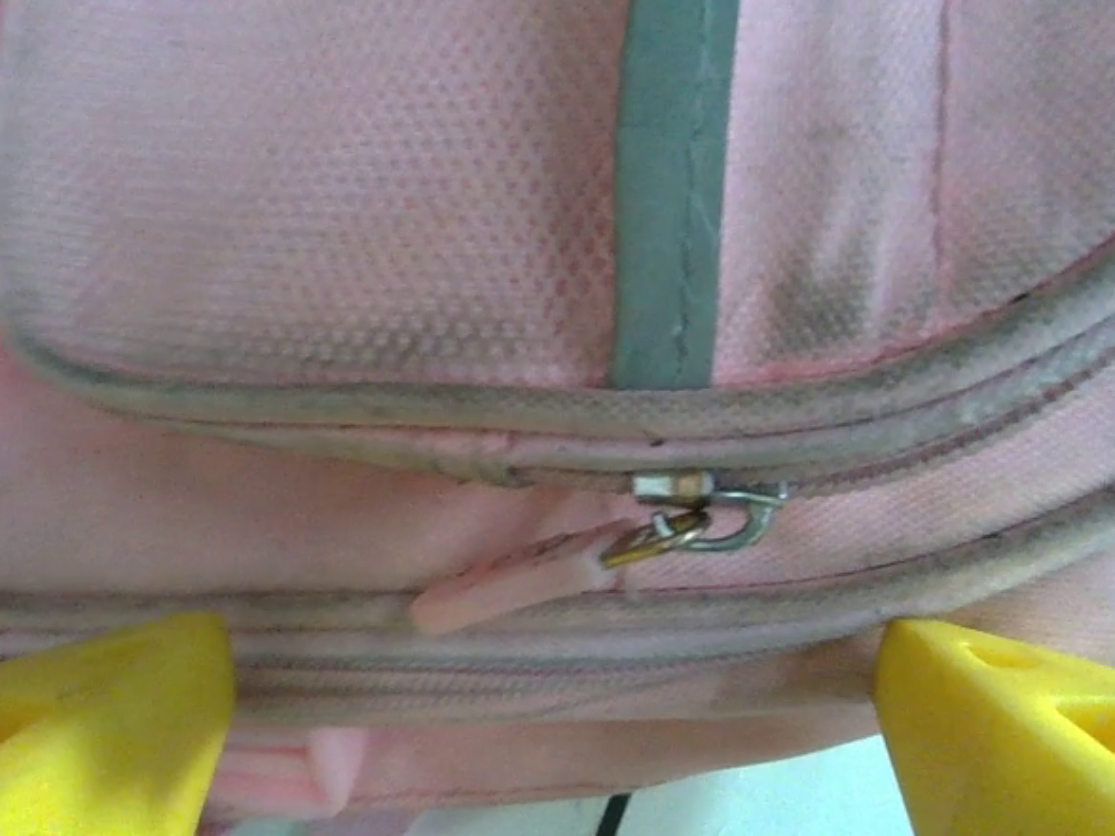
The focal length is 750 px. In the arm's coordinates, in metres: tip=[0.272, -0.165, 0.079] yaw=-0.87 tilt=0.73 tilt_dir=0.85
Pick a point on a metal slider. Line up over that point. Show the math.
Metal slider: at (694, 488)
Going straight down, the gripper lands at: (555, 658)
Error right in the image ≈ 0.018 m
Error up in the image ≈ 0.019 m
Image right, in the arm's axes = (cos(yaw), sin(yaw)) = (cos(-0.87), sin(-0.87)) = (0.645, -0.764)
Image up, in the arm's axes = (-sin(yaw), cos(yaw)) = (0.764, 0.645)
Move = error right × image right + error up × image up = 0.018 × (0.645, -0.764) + 0.019 × (0.764, 0.645) = (0.026, -0.001) m
Goal = tip + move = (0.272, -0.165) + (0.026, -0.001) = (0.298, -0.166) m
Length of the move = √(0.026² + (-0.001)²) = 0.026 m
Lined up already (within 0.02 m)? 0.026 ≥ 0.02, so no
